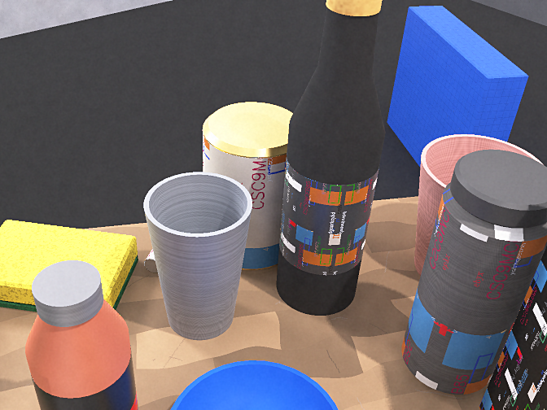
**Estimate the distance from the camera to the sponge at (x=42, y=248). (Unit: meters)**
Approximately 0.452 m.

**So how far away from us is the jar at (x=479, y=268) in this picture (meters)?**
Approximately 0.332 m.

**Please determine how far apart the sponge at (x=42, y=248) and the bottle at (x=78, y=343) are. (Unit: meters)**
Approximately 0.188 m.

